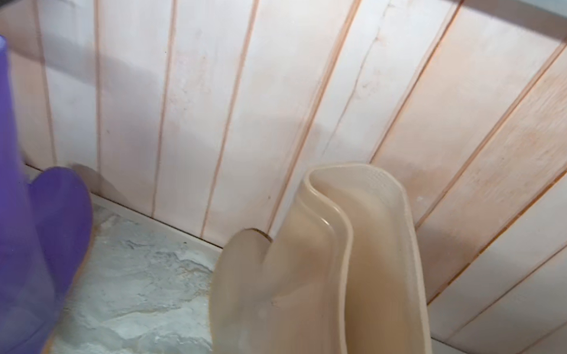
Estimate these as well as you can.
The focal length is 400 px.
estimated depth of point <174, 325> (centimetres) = 42.3
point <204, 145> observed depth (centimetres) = 42.7
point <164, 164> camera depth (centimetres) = 46.1
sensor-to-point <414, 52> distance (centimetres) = 31.8
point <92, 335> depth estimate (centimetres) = 39.2
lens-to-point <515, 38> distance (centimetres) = 29.4
